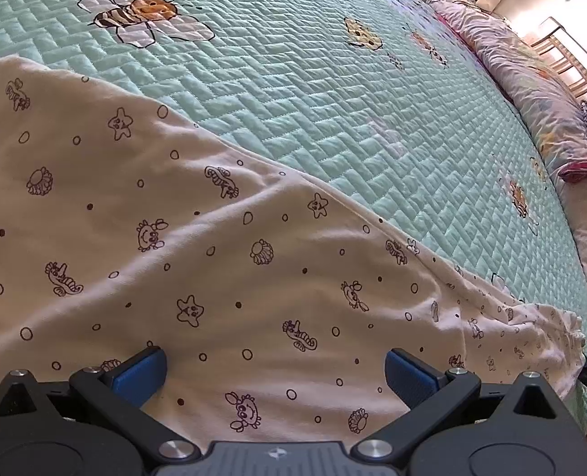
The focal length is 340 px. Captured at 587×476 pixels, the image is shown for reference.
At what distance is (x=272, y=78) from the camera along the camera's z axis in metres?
0.261

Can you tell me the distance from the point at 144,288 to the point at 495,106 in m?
0.890

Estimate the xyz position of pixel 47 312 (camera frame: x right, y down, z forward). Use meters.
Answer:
(-0.096, 0.027, 0.104)

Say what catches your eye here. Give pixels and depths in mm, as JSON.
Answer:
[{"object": "green quilt", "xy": [317, 94], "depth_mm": 281}]

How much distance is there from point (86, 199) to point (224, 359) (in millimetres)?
96

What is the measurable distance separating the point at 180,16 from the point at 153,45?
2.62 inches

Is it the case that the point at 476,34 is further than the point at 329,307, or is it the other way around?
the point at 476,34

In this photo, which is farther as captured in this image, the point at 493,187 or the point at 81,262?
the point at 493,187

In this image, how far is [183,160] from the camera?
0.158m

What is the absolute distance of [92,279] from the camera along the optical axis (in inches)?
4.84

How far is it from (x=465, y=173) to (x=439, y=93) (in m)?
0.184

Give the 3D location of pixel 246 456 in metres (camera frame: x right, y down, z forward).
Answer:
(-0.009, 0.041, 0.054)

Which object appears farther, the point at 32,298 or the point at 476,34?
the point at 476,34

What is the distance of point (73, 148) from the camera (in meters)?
0.134

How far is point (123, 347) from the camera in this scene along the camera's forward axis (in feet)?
0.393

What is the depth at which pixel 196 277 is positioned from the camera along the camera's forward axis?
0.142 meters

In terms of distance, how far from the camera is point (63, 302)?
111mm

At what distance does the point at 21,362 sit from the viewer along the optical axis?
9.0cm
